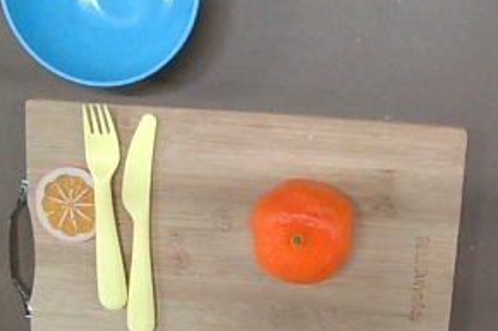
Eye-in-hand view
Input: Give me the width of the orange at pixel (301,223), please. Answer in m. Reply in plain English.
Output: The span of the orange at pixel (301,223) from edge to edge is 0.07 meters.
